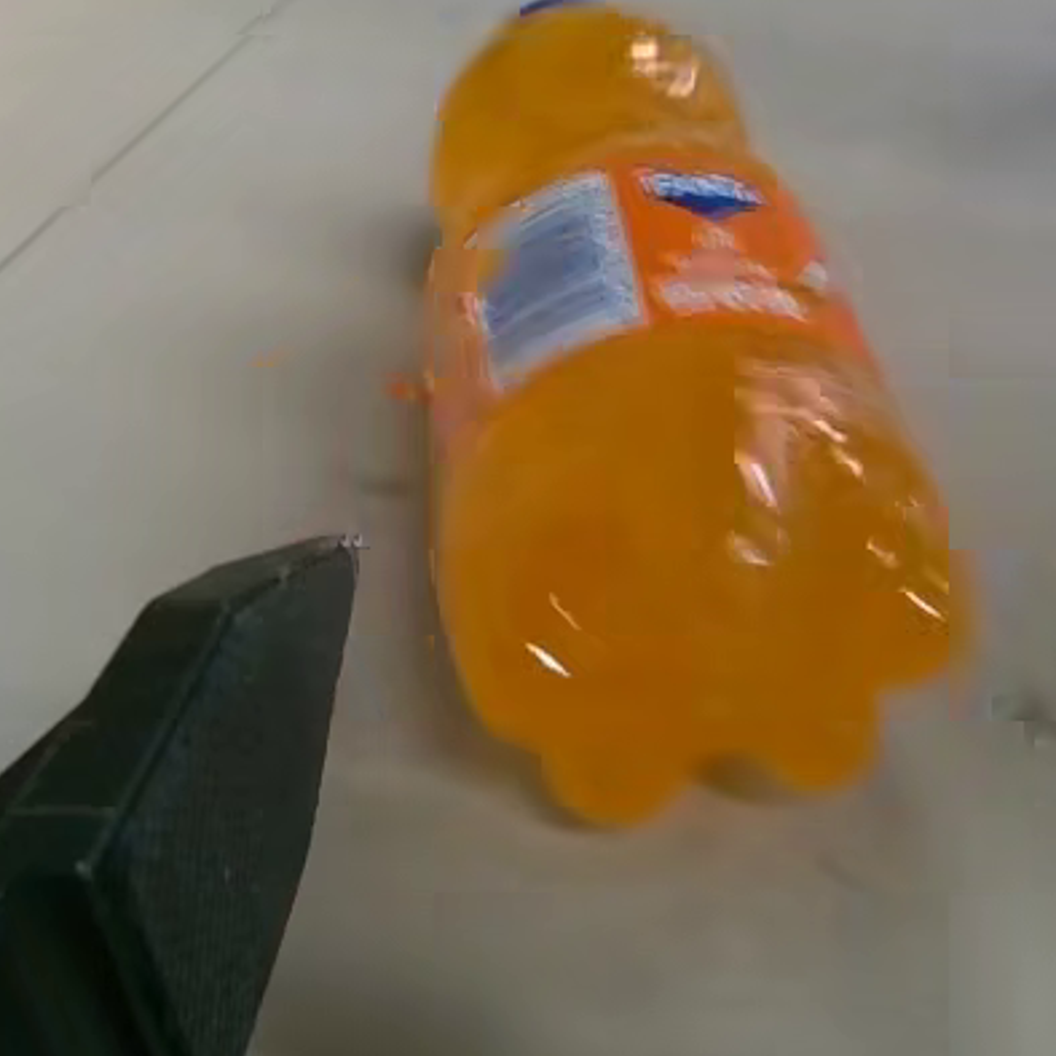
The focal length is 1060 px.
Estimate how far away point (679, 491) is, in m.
0.11
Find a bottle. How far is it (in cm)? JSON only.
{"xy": [674, 427], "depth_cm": 10.9}
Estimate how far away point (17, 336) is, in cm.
18.2
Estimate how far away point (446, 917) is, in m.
0.11
